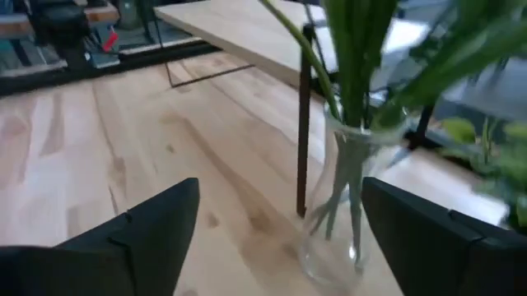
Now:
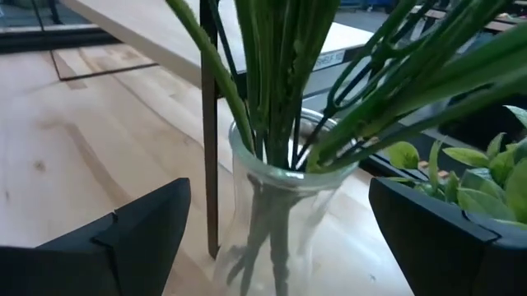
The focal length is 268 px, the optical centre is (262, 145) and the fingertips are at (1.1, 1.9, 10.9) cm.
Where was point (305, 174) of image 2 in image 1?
[372, 131]
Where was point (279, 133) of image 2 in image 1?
[357, 108]
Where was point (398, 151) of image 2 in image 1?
[457, 128]
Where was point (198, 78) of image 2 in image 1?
[289, 74]
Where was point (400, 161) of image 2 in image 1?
[459, 137]
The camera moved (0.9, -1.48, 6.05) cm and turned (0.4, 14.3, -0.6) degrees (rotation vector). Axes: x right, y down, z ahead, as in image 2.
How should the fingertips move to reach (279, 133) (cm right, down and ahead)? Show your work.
In image 1: (357, 108)
Lens distortion: small
Without the rotation = (357, 108) rotated by (-0.4, -14.3, 0.6) degrees = (287, 112)
Shift in y = 112 - 133 = -21 px
Pixels from centre = 112 - 145 = -33 px
Depth = (focal length * move down - pixels from centre * move ahead) / shift = (268 * (-1.48) - (-33) * 6.05) / (-21) = (-396.64 - (-199.65)) / (-21) = -196.99 / (-21) = 9.4 cm
Right of the camera = (x - centre x) * depth / focal length = (279 - 262) * 9.4 / 268 = 0.6 cm
Down from the camera = (y - centre y) * depth / focal length = (133 - 145) * 9.4 / 268 = -0.4 cm
Offset = (right, down, depth) - fingertips = (0.6, -0.4, 9.4) - (1.1, 1.9, 10.9) = (-0.5, -2.3, -1.5) cm
Between the fingers? no
